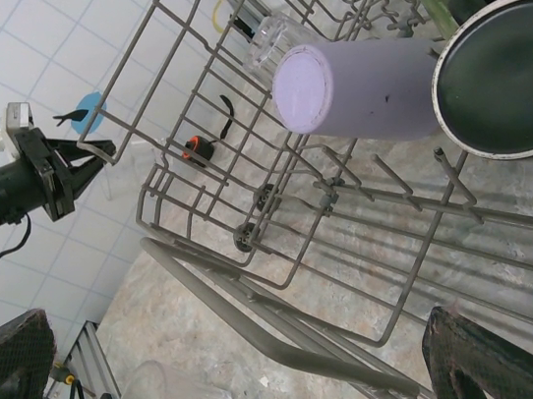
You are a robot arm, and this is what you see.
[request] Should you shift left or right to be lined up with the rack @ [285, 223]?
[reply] right
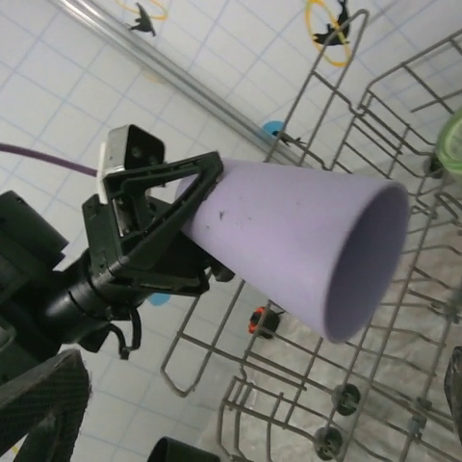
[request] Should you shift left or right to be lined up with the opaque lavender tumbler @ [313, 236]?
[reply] right
